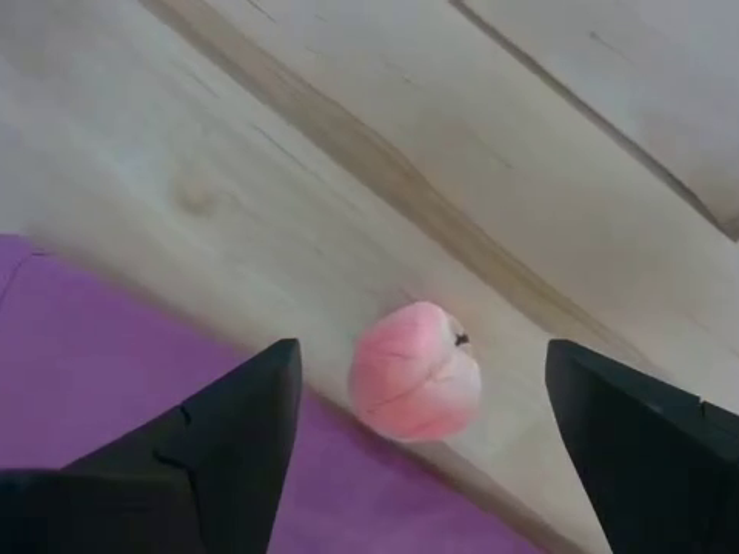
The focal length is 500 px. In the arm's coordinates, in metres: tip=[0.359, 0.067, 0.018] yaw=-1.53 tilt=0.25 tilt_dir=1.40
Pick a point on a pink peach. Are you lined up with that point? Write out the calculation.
Pink peach: pixel (414, 371)
Spot straight below the gripper: (448, 345)
Offset right in the picture ≈ -0.006 m
Offset up in the picture ≈ -0.005 m
Picture right, in the arm's axes = (cos(yaw), sin(yaw)) = (cos(-1.53), sin(-1.53)) = (0.041, -0.999)
Picture up, in the arm's axes = (-sin(yaw), cos(yaw)) = (0.999, 0.041)
Move = offset right · picture right + offset up · picture up = -0.006 · (0.041, -0.999) + (-0.005) · (0.999, 0.041) = (-0.005, 0.006) m
Target = tip + move = (0.359, 0.067) + (-0.005, 0.006) = (0.354, 0.073) m
Distance to move = √((-0.005)² + 0.006²) = 0.008 m
Lined up (within 0.02 m)? 0.008 < 0.02, so yes
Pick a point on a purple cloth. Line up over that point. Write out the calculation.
Purple cloth: pixel (85, 370)
Spot straight below the gripper: (448, 345)
Offset right in the picture ≈ -0.110 m
Offset up in the picture ≈ -0.022 m
Picture right, in the arm's axes = (cos(yaw), sin(yaw)) = (cos(-1.53), sin(-1.53)) = (0.041, -0.999)
Picture up, in the arm's axes = (-sin(yaw), cos(yaw)) = (0.999, 0.041)
Move = offset right · picture right + offset up · picture up = -0.110 · (0.041, -0.999) + (-0.022) · (0.999, 0.041) = (-0.026, 0.109) m
Target = tip + move = (0.359, 0.067) + (-0.026, 0.109) = (0.333, 0.176) m
Distance to move = √((-0.026)² + 0.109²) = 0.112 m
Lined up to begin with (within 0.02 m)? 0.112 ≥ 0.02, so no
